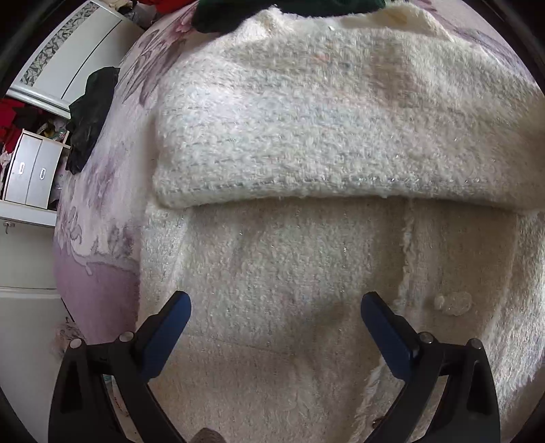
1. I'd like the distance from the camera to the spot at pixel (287, 266). (Unit: inches)
5.7 in.
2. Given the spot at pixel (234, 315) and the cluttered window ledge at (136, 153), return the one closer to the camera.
Can't see any cluttered window ledge.
